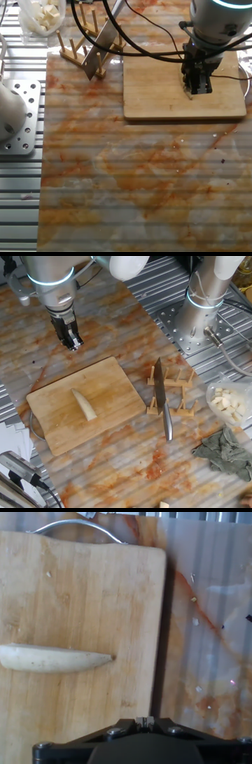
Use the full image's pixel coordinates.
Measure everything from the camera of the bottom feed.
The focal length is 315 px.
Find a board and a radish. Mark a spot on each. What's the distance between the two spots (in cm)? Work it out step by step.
Board: at (65, 589), depth ≈ 40.8 cm
Radish: at (55, 658), depth ≈ 38.1 cm
Offset across the image ≈ 8.7 cm
Depth offset = 40.8 − 38.1 = 2.7 cm
Straight-line distance = √(offset across the image² + depth offset²) = √(8.7² + 2.7²) = 9.1 cm
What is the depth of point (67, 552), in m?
0.41
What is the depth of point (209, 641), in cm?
42.8
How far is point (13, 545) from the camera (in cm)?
40.7
